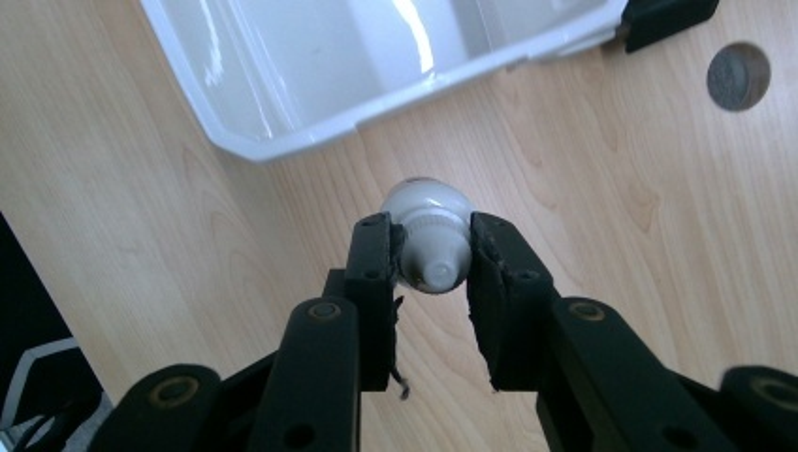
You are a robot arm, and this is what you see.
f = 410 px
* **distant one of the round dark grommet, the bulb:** the round dark grommet
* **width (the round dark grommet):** 5 cm
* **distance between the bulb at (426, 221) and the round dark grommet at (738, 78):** 33 cm
